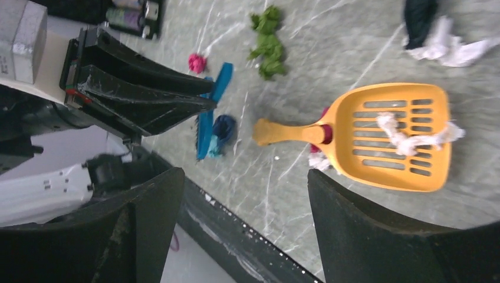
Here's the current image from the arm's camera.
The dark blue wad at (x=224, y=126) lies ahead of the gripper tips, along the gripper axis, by 21.2 centimeters.
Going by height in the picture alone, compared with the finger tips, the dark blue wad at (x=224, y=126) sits higher.
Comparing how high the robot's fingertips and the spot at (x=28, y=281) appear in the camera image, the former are higher.
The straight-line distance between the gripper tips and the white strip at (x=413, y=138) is 17.9 centimeters.
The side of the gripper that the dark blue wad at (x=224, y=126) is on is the left.
